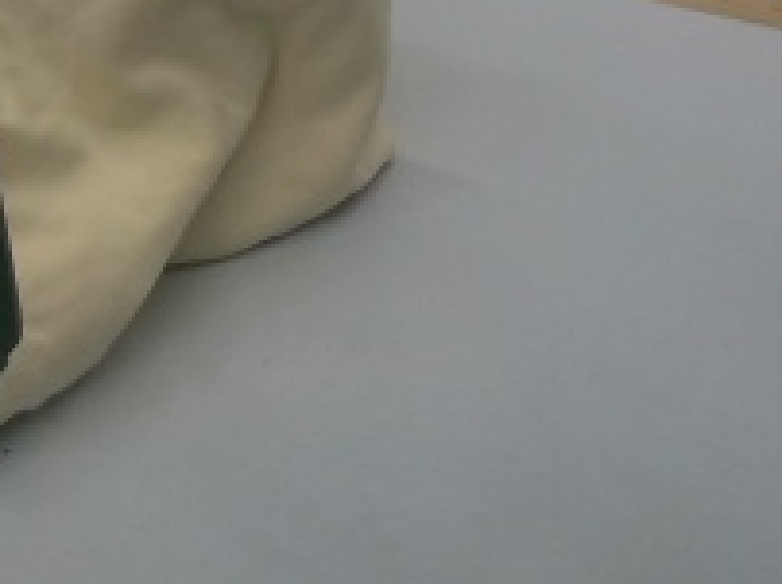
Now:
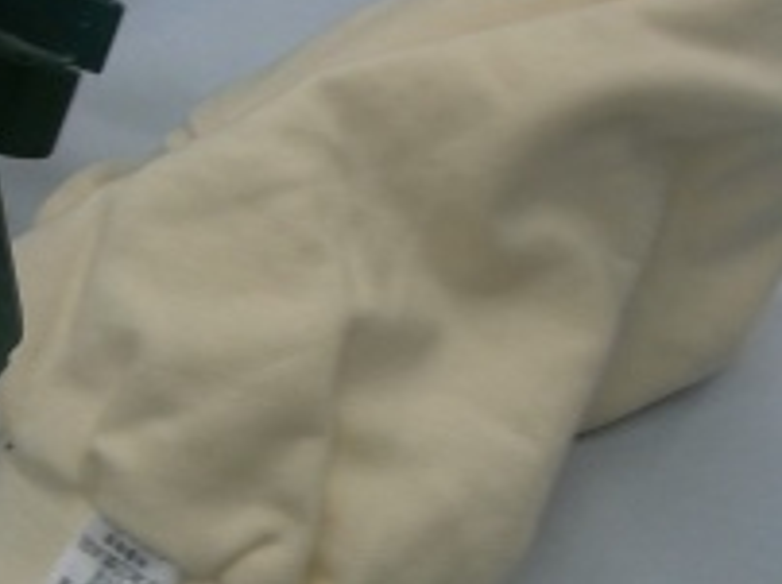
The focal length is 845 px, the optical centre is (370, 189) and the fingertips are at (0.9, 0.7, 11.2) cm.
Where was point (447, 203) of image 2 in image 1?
[83, 59]
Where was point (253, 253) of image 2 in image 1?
out of view
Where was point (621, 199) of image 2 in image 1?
[222, 54]
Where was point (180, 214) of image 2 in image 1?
out of view
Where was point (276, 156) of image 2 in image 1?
out of view
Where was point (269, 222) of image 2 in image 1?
out of view
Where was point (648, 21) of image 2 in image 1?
out of view
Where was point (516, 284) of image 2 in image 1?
[146, 120]
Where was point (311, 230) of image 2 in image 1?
out of view
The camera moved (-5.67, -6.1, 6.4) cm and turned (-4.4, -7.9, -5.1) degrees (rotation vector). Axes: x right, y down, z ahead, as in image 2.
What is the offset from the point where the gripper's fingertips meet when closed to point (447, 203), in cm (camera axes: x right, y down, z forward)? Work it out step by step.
In image 1: (83, 59)
Lens distortion: small
Without the rotation = (83, 59) rotated by (4.4, 7.9, 5.1) degrees = (219, -22)
Shift in x = 219 − 447 = -228 px
Pixels from centre = 219 − 370 = -151 px
Depth = (focal length × move right − pixels from centre × move ahead) ÷ shift = (845 × (-5.67) − (-151) × 6.4) ÷ (-228) = (-4791.15 − (-966.4)) ÷ (-228) = -3824.75 ÷ (-228) = 16.8 cm
Right of the camera = (x − centre x) × depth ÷ focal length = (447 − 370) × 16.8 ÷ 845 = 1.5 cm
Down from the camera = (y − centre y) × depth ÷ focal length = (203 − 189) × 16.8 ÷ 845 = 0.3 cm
Offset = (right, down, depth) − fingertips = (1.5, 0.3, 16.8) − (0.9, 0.7, 11.2) = (0.6, -0.4, 5.6) cm
If I closed now, would that point be between the fingertips? no
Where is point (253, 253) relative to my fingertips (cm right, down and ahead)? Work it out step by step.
In image 1: out of view, so can't triangulate
Depth ≈ 15.4 cm
Right of the camera = (x − centre x) × depth ÷ focal length = (253 − 370) × 15.4 ÷ 845 = -2.1 cm
Down from the camera = (y − centre y) × depth ÷ focal length = (253 − 189) × 15.4 ÷ 845 = 1.2 cm
Offset = (right, down, depth) − fingertips = (-2.1, 1.2, 15.4) − (0.9, 0.7, 11.2) = (-3.0, 0.5, 4.2) cm
If I closed now, would that point be between the fingertips? no
